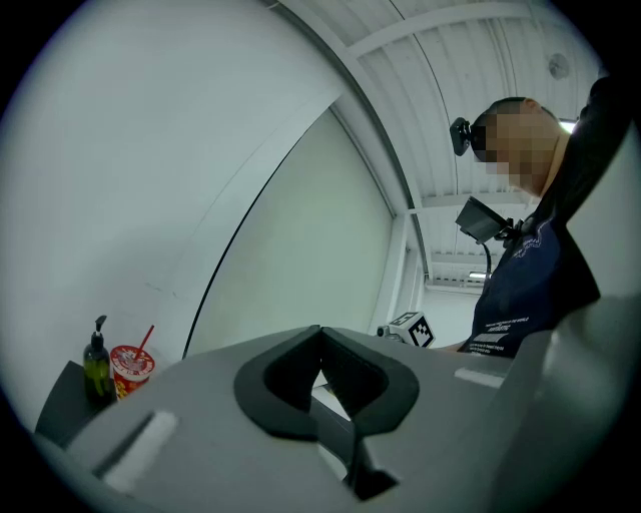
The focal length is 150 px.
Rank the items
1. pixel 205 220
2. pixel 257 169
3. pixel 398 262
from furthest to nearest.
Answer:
pixel 398 262
pixel 257 169
pixel 205 220

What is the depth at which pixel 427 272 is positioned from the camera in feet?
11.095

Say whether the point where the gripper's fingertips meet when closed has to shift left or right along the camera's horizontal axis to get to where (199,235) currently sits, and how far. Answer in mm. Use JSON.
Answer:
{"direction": "left", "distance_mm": 311}

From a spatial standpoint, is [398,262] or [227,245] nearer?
[227,245]

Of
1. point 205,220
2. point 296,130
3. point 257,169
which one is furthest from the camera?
point 296,130

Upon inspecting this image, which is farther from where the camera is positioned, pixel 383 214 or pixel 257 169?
pixel 383 214

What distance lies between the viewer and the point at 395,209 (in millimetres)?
1764

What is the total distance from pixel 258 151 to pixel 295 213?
1.088ft

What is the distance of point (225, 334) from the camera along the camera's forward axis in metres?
0.482

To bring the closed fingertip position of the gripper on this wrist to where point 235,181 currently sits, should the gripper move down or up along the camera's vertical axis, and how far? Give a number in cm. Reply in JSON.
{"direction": "up", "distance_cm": 27.0}

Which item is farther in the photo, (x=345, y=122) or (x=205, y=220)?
(x=345, y=122)

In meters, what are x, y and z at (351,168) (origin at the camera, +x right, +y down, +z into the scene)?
(0.271, -0.676, 1.082)

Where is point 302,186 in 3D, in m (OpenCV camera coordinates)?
(-0.070, -0.351, 0.741)

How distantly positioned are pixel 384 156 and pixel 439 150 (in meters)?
0.630

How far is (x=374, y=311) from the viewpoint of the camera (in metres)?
1.462

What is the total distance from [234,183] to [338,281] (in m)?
0.794

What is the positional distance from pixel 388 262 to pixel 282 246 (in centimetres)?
138.9

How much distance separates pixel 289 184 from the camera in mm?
683

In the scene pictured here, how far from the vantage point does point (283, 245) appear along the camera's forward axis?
672 millimetres

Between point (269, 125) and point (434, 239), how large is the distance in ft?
10.000

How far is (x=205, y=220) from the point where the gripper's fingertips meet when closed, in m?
0.408

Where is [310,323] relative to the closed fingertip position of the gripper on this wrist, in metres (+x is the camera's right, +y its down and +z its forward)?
(-0.039, 0.330, 0.696)

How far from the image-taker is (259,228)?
0.585 meters

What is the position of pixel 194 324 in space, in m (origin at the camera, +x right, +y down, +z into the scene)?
(-0.404, 0.231, 0.398)

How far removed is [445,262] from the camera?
258.7 cm

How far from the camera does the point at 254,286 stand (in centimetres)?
57.4

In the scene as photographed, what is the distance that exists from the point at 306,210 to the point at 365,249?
0.696 metres
